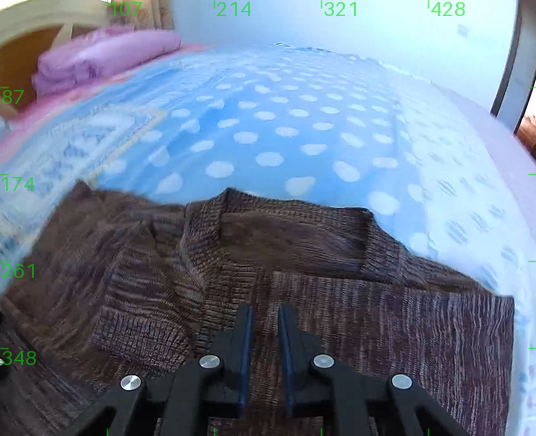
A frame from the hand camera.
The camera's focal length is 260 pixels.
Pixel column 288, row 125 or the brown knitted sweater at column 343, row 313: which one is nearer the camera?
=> the brown knitted sweater at column 343, row 313
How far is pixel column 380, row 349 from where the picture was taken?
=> 12.9 centimetres
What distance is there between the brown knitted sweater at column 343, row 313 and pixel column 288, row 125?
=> 27.6 centimetres
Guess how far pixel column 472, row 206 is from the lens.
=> 24.3 centimetres
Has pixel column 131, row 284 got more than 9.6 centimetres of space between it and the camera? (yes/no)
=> yes
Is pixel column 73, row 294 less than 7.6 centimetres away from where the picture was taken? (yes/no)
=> no
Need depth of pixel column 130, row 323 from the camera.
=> 14.2 centimetres
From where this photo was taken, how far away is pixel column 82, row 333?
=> 13.1 centimetres
